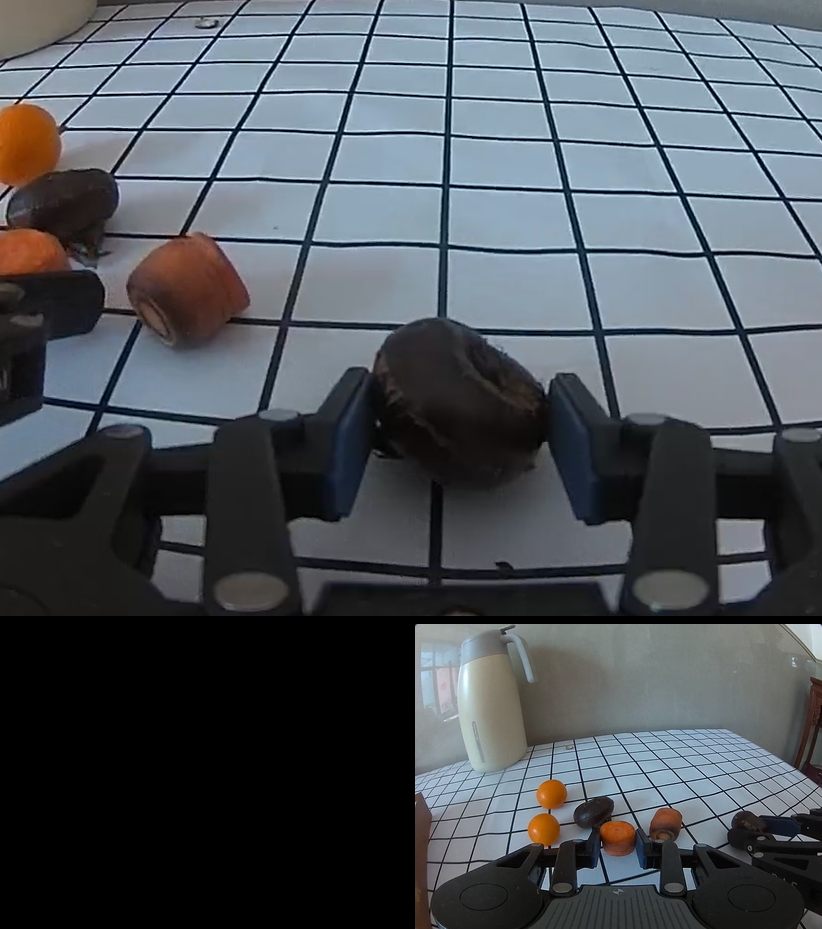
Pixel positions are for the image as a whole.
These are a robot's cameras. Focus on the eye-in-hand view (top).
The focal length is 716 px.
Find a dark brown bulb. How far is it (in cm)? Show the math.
Position in the image: (459, 400)
Opposite edges: (373, 363), (539, 449)
Size in the image = √((539 − 373)² + (449 − 363)²) = 187 px
Real size ≈ 3.6 cm
Depth = focal length × real size / size in the image = 716 × 3.6 / 187 = 13.8 cm
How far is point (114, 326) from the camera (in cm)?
20.5
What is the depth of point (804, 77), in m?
0.41
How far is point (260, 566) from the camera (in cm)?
6.1
